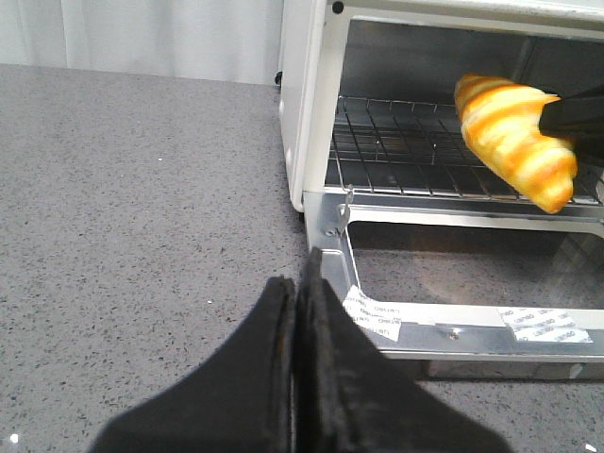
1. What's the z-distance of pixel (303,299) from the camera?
11.2 cm
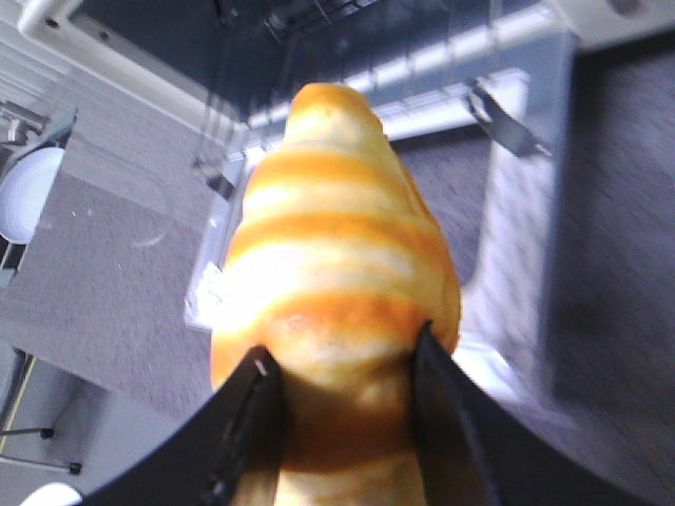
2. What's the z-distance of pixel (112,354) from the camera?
55.8 cm
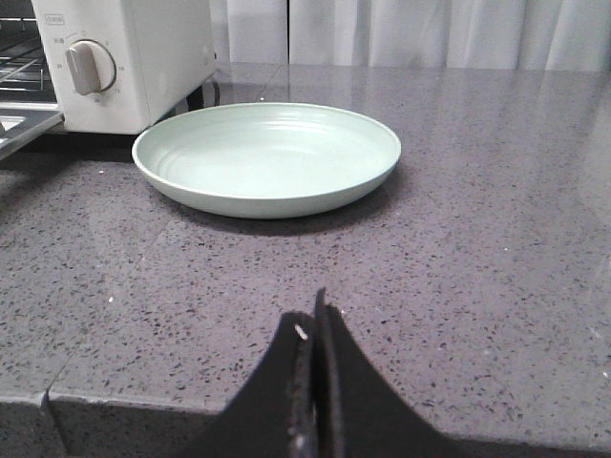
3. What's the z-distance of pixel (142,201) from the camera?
32.7 cm
